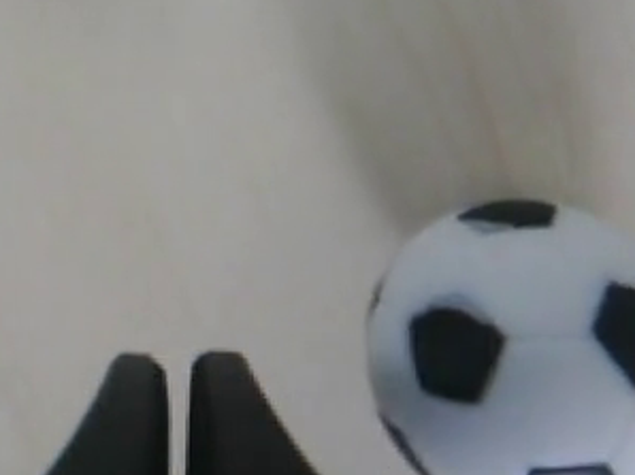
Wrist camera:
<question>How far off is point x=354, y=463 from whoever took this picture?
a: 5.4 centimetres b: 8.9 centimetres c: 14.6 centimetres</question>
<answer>c</answer>
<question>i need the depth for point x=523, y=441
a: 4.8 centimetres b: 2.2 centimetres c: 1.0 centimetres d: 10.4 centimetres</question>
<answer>d</answer>
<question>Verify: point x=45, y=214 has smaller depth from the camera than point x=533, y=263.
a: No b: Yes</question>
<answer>a</answer>
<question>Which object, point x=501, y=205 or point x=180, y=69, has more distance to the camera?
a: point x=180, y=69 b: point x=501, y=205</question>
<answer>a</answer>
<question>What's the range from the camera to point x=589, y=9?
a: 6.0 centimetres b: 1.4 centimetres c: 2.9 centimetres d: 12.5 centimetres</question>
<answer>d</answer>
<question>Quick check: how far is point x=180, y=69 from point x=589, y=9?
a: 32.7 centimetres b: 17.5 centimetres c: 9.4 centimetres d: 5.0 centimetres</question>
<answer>d</answer>
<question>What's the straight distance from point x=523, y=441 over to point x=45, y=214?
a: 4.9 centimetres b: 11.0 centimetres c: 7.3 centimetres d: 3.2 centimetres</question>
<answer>c</answer>
